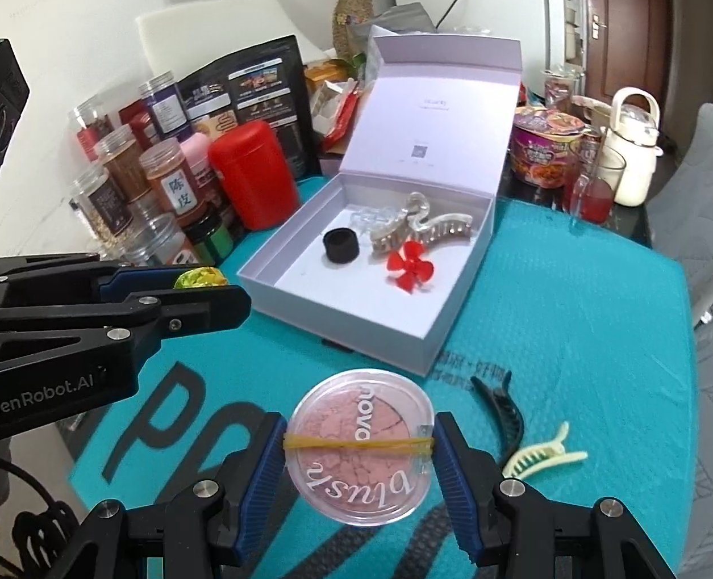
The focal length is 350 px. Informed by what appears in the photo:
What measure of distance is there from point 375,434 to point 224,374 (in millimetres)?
287

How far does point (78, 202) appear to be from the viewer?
34.1 cm

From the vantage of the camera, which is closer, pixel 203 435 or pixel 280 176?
pixel 203 435

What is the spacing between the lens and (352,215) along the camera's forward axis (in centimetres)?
49.2

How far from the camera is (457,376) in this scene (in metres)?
0.302

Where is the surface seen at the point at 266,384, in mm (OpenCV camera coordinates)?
(-90, 94, 332)

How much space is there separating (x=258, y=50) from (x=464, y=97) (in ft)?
1.032

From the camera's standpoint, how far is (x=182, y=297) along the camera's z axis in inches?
4.65

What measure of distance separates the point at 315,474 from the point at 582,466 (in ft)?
0.812

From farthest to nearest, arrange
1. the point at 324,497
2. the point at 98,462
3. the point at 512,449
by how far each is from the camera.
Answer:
the point at 98,462 → the point at 512,449 → the point at 324,497

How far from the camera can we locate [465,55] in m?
0.414

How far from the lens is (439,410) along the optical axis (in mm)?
283

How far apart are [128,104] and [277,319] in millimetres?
452

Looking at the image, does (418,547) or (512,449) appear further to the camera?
(512,449)

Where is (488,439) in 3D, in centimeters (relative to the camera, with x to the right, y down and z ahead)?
(11.0, 12.2, 25.5)

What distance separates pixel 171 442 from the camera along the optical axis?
29.9 centimetres

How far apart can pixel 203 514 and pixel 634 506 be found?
31.5 centimetres

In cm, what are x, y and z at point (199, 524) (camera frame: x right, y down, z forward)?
(-3.5, 5.0, 5.8)

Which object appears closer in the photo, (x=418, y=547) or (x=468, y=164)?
(x=418, y=547)

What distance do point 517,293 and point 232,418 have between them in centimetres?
32.3

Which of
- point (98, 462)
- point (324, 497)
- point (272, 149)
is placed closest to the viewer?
point (324, 497)

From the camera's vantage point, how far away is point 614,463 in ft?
0.685

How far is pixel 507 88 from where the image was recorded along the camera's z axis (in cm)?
39.4
